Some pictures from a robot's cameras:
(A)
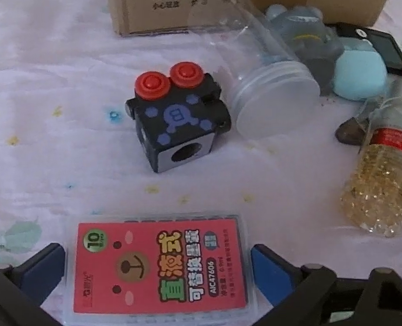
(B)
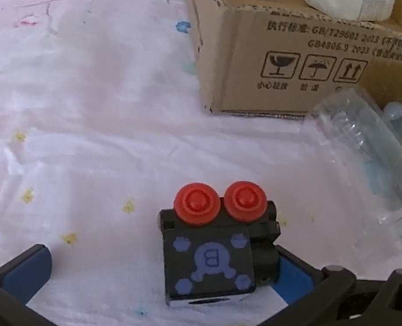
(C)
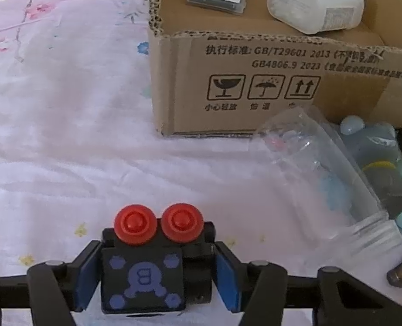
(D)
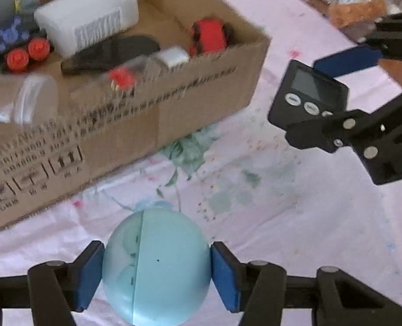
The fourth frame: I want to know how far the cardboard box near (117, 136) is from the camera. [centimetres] 19.7 cm
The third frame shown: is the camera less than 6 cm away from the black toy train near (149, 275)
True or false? false
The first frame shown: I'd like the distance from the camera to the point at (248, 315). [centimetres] 14.3 cm
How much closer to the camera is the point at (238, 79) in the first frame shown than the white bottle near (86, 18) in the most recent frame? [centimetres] 7.7 cm
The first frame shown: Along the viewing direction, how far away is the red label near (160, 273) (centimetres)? 14.5 cm
